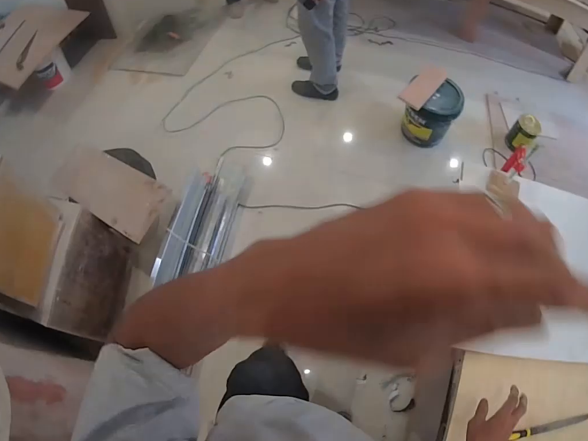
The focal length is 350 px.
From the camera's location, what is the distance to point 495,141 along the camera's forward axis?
1.78 meters

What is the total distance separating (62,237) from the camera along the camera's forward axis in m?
1.12

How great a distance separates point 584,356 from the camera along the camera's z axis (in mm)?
585

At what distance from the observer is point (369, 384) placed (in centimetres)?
133.6

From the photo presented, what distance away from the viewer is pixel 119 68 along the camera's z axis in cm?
204.5

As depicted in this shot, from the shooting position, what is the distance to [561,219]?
0.66m

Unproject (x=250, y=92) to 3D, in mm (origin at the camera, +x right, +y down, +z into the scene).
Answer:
(-265, -744, 1959)

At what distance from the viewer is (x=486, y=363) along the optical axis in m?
0.63

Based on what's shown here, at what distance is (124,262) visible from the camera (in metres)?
1.54

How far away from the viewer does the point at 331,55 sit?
1.67m

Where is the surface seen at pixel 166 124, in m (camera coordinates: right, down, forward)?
(-0.712, -0.510, 1.798)

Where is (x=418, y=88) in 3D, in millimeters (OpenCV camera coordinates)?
(600, -639, 1548)
